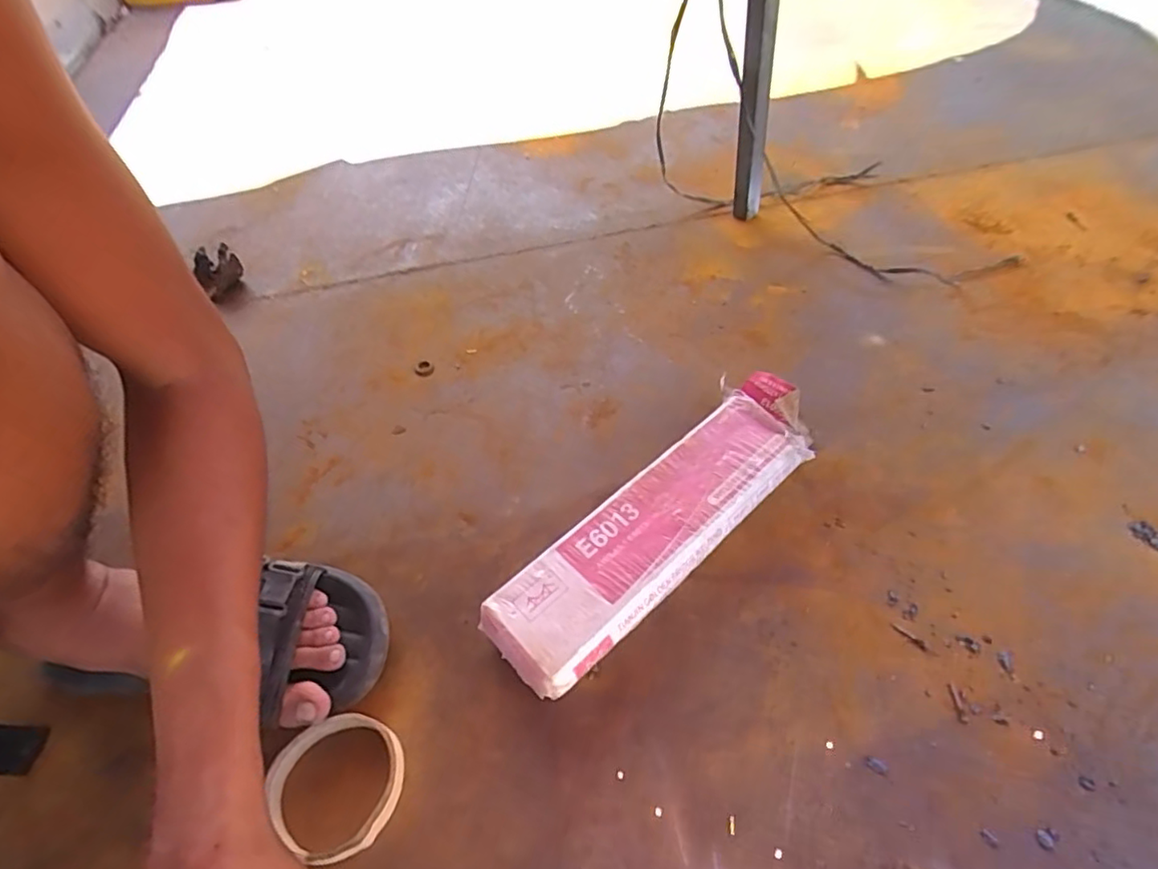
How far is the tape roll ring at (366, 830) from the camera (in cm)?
40.5
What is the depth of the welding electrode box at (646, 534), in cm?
49.9
